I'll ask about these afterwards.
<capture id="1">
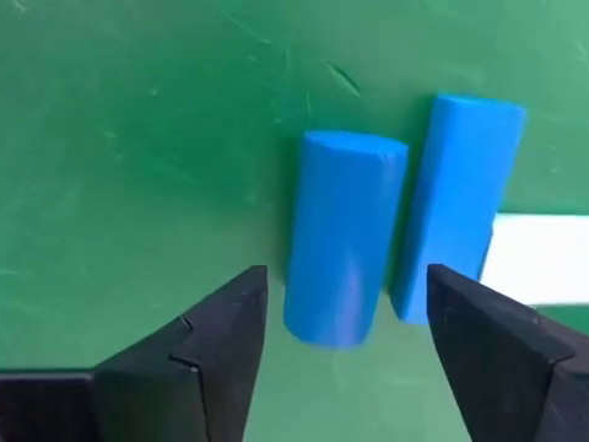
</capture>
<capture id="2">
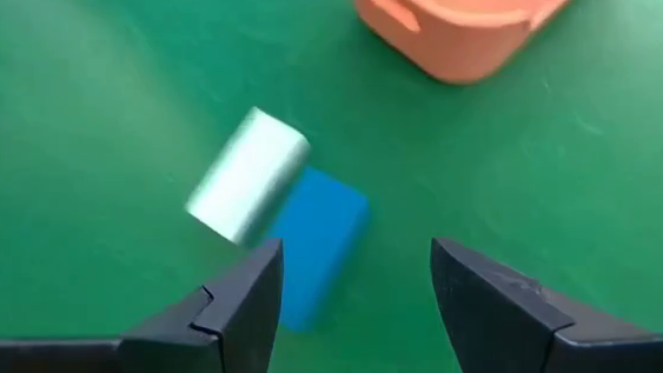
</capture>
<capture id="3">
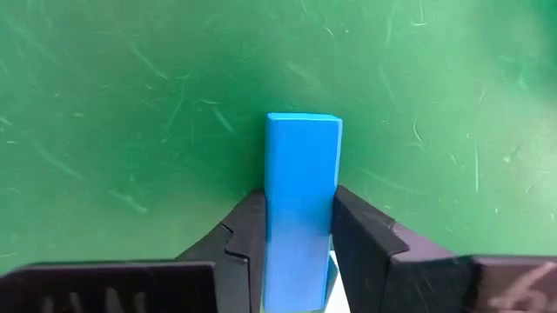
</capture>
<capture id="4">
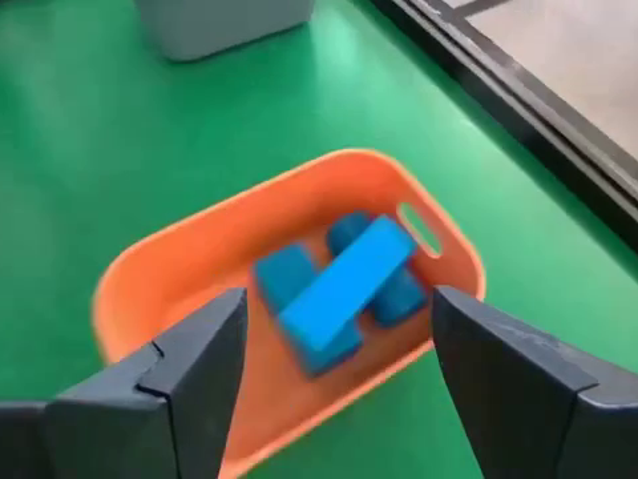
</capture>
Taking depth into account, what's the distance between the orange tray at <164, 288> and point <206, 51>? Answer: Around 20.1 centimetres
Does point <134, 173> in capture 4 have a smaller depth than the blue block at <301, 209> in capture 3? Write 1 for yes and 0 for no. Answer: 0
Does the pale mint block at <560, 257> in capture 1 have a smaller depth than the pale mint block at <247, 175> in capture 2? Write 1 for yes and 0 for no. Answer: 1
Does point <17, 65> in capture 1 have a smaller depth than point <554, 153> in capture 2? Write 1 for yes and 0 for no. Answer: 1
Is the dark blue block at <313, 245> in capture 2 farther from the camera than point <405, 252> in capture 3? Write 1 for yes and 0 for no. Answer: 1
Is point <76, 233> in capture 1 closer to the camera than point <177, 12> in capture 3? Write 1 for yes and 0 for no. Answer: 0
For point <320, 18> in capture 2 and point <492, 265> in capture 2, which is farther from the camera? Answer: Point <320, 18> in capture 2
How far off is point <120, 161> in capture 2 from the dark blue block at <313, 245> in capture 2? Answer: Around 12.8 centimetres
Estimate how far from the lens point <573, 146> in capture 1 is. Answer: Around 12.9 centimetres
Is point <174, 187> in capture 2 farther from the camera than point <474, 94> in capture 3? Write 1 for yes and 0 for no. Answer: 1
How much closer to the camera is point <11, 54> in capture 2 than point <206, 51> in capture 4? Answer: 7.8 centimetres
